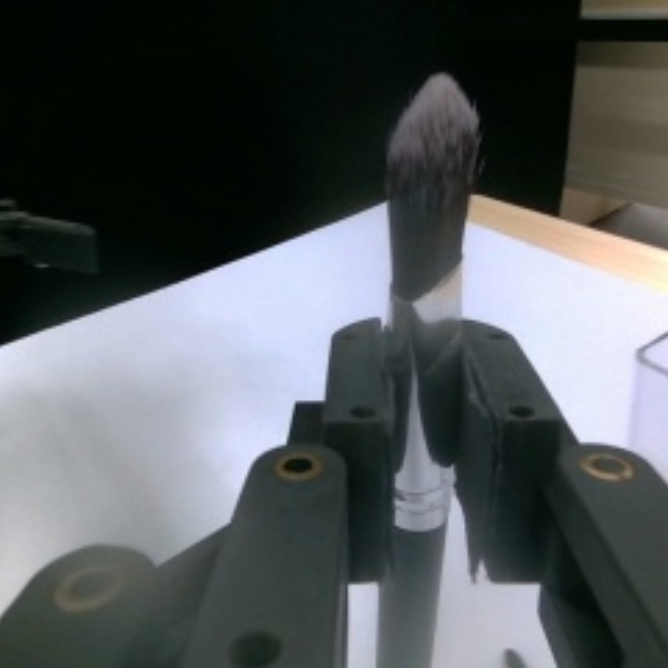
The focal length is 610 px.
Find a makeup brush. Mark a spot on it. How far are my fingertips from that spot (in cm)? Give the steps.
Where the fingertips would meet: at (414, 367), depth ≈ 11.2 cm
Makeup brush: at (435, 134), depth ≈ 7.6 cm
Ahead = object depth - fingertip depth = 7.6 - 11.2 = -3.6 cm
Right of the fingertips ≈ 0.0 cm
Down from the fingertips ≈ -3.1 cm
Distance = √(ahead² + right² + down²) = √((-3.6)² + 0.0² + (-3.1)²) = 4.8 cm
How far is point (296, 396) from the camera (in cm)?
37.7
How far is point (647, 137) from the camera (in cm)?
149.0
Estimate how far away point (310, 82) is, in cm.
92.6
